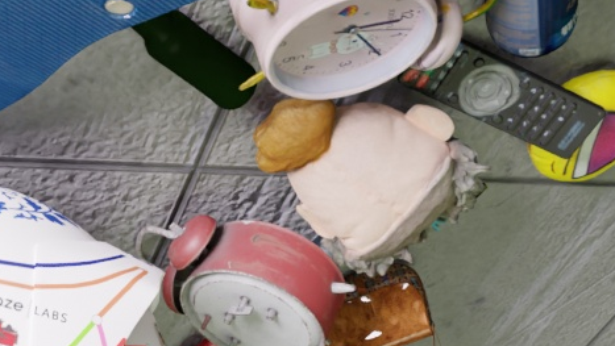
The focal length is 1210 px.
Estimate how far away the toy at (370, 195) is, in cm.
81.2
